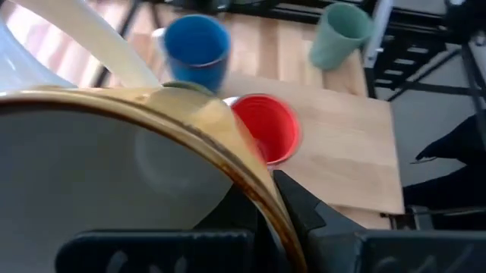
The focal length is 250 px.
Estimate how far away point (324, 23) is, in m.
0.434
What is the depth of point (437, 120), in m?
1.566
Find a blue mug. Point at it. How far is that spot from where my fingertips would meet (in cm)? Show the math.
Where the fingertips would meet: pixel (267, 181), depth ≈ 11.0 cm
Blue mug: pixel (196, 42), depth ≈ 33.4 cm
Forward = object depth − fingertip depth = 33.4 − 11.0 = 22.4 cm
Right of the fingertips ≈ -7.6 cm
Down from the fingertips ≈ -15.1 cm
Straight-line distance = √(forward² + right² + down²) = √(22.4² + (-7.6)² + (-15.1)²) = 28.1 cm
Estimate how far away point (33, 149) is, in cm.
10.2
